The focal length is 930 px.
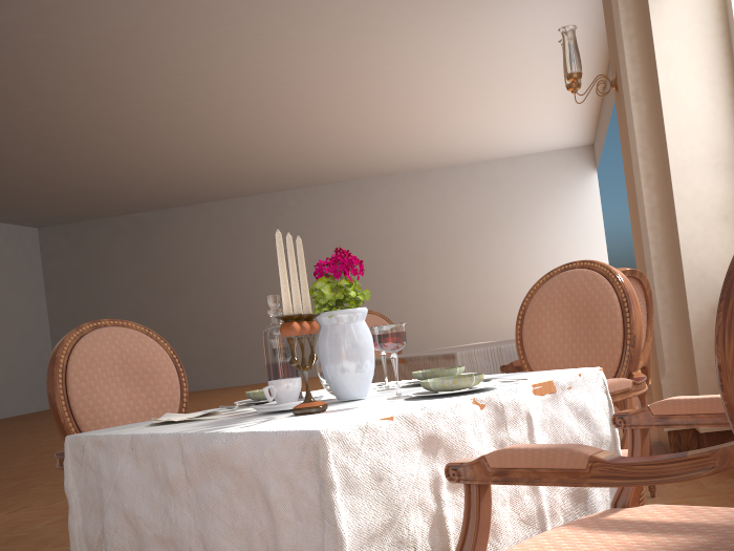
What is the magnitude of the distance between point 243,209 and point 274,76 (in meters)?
8.99

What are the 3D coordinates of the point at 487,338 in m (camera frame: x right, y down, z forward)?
(2.47, 1.29, 19.00)

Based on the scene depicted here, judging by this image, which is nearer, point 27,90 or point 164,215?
point 27,90

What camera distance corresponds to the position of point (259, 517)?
4.71 ft

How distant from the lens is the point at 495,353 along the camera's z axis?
154 inches

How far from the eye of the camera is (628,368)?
2372mm

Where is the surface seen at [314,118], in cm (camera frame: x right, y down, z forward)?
(-77, -229, 1375)

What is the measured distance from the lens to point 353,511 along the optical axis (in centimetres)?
134

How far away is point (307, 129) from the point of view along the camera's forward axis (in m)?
14.5

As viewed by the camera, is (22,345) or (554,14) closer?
(554,14)

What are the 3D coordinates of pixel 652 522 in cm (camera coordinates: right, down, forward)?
(48, 41, 152)

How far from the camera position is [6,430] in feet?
47.2

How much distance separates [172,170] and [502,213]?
6697mm

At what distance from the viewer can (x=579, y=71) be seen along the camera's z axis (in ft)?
15.8

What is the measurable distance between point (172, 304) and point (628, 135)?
16.8 meters

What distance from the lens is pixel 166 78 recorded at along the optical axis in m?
11.0

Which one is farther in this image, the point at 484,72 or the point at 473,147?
the point at 473,147

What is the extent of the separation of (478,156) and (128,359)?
54.3 ft

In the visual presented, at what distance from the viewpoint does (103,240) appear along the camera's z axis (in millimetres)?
20827

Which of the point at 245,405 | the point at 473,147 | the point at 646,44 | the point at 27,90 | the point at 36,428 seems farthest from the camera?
the point at 473,147

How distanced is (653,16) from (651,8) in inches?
1.5

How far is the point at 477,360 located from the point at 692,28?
1.93 metres

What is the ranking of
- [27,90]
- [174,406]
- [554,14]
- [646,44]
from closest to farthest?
[174,406] < [646,44] < [554,14] < [27,90]
